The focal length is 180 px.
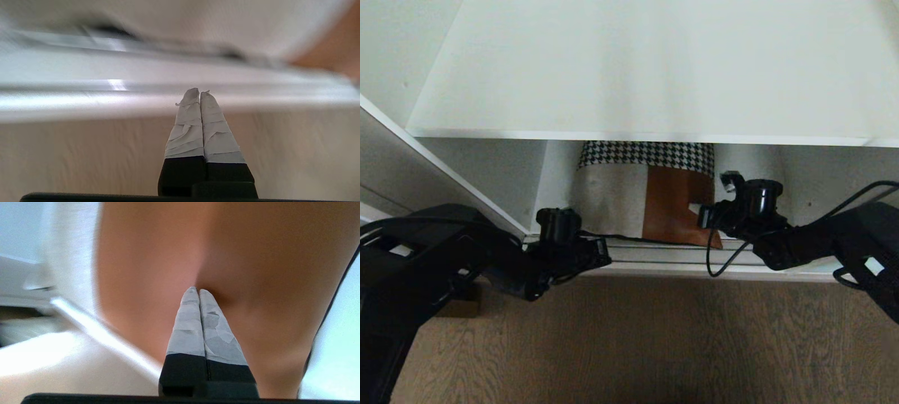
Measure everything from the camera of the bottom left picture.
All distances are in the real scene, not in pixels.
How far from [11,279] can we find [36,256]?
0.07m

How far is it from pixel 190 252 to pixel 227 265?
0.03m

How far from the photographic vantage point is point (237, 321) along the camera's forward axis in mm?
151

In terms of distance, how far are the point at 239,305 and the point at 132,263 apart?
0.387ft

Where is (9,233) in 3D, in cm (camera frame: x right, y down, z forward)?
(-34.2, -14.1, 35.8)

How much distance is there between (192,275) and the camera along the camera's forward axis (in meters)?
0.16

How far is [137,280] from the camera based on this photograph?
0.20m

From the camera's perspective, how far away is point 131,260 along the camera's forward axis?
0.19m

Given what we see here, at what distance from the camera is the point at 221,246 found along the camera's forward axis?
5.53 inches

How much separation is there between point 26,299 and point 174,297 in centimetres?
43.7

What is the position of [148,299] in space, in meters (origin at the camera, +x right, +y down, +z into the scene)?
(-0.035, -0.004, 0.195)

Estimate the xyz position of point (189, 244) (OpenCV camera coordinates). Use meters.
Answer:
(0.007, -0.050, 0.152)

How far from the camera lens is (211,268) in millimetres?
149

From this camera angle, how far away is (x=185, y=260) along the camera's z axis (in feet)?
0.52

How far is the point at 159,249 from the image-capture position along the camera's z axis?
170mm

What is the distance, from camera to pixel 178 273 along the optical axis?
166mm

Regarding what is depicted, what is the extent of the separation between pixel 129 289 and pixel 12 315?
52.8 cm

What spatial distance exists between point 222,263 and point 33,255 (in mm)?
451
